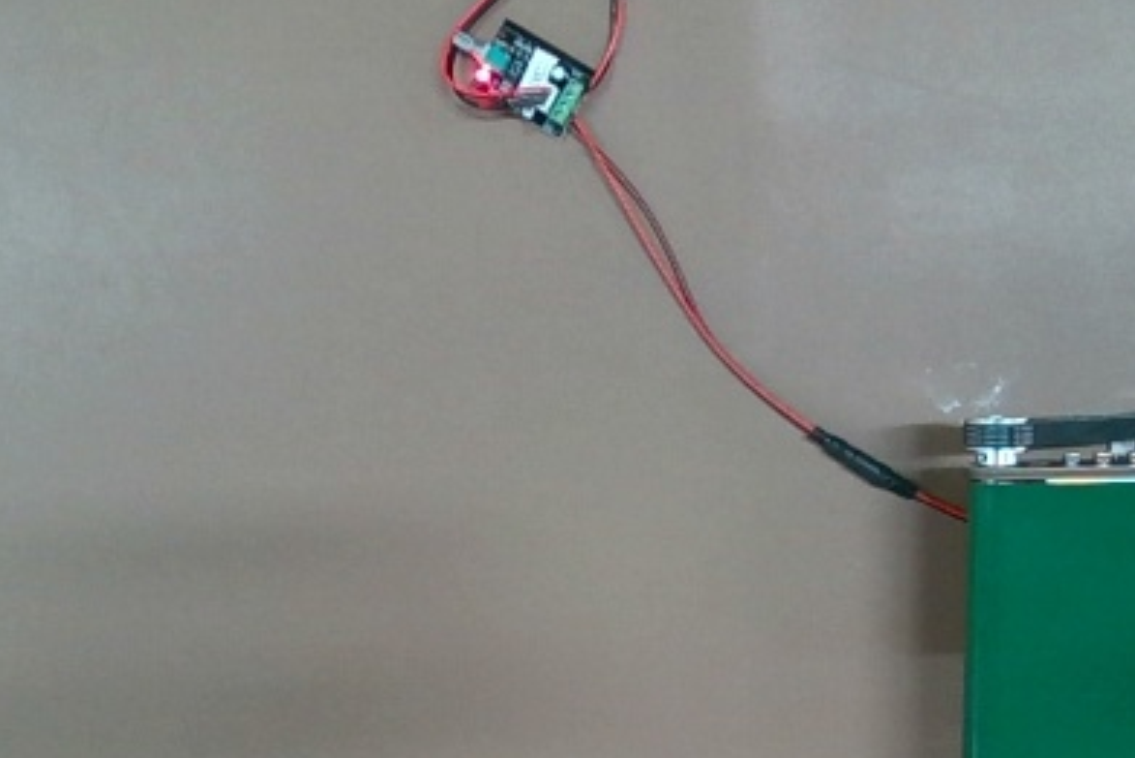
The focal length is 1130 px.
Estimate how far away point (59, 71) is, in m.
0.541
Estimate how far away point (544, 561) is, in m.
0.574
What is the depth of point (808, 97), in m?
0.533
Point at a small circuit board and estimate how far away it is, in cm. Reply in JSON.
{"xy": [547, 82], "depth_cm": 52.5}
